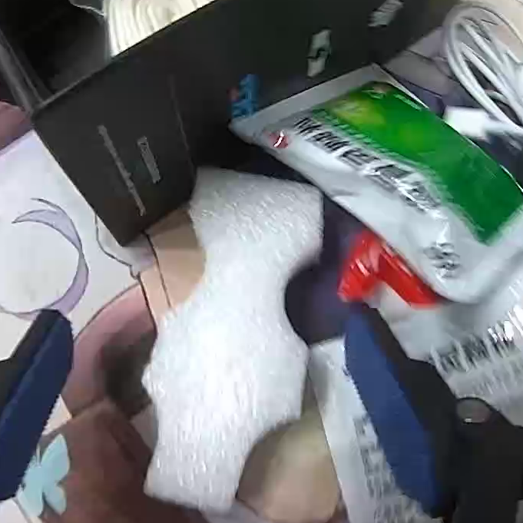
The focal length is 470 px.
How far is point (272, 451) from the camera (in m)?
0.119
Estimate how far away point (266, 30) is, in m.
0.109
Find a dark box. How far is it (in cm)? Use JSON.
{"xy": [130, 123], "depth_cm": 10.4}
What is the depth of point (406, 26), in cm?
15.7
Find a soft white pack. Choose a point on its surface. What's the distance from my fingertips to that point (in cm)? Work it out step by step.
Where the fingertips would meet: at (211, 315), depth ≈ 13.1 cm
Soft white pack: at (229, 362), depth ≈ 11.6 cm
Forward = object depth − fingertip depth = 11.6 − 13.1 = -1.5 cm
Right of the fingertips ≈ 0.5 cm
Down from the fingertips ≈ 0.9 cm
Distance = √(forward² + right² + down²) = √((-1.5)² + 0.5² + 0.9²) = 1.8 cm
